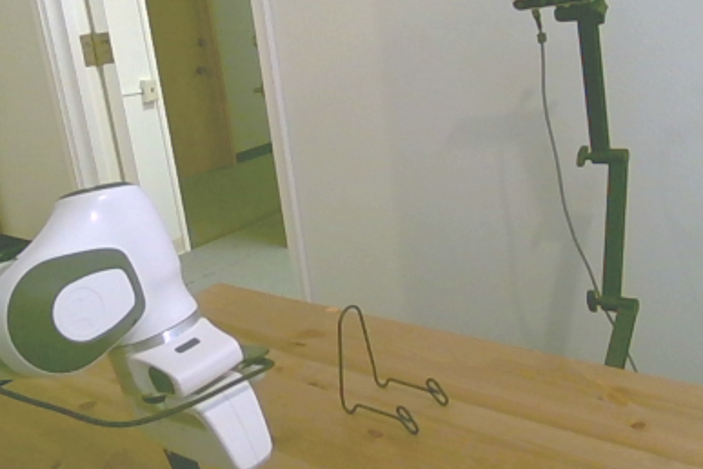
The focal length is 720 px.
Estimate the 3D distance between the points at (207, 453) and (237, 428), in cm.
5.4
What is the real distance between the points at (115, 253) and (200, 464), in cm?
25.7
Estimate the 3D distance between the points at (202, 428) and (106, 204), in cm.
20.0
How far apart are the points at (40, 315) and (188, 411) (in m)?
0.165
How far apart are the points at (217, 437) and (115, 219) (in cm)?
19.2
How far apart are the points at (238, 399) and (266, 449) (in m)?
0.048
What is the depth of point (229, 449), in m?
0.563
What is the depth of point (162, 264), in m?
0.602
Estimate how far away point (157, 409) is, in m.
0.664
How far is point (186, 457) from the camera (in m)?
0.689
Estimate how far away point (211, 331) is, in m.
0.614
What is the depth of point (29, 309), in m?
0.506
